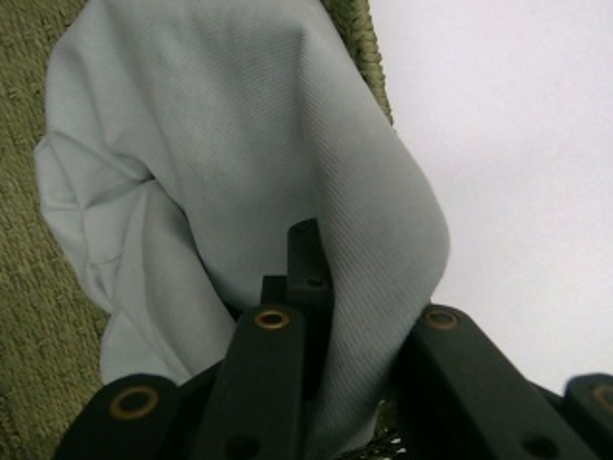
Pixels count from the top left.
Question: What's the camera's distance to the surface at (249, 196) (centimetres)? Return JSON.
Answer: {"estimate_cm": 14.7}

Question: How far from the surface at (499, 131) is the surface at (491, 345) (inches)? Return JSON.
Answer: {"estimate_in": 10.0}

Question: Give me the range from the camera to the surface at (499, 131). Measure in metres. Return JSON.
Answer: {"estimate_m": 0.287}

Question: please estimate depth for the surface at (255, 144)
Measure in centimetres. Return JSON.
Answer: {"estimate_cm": 13.5}

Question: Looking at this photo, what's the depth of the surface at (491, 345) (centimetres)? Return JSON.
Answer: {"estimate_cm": 7.0}

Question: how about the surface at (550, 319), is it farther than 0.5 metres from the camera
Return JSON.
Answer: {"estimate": false}

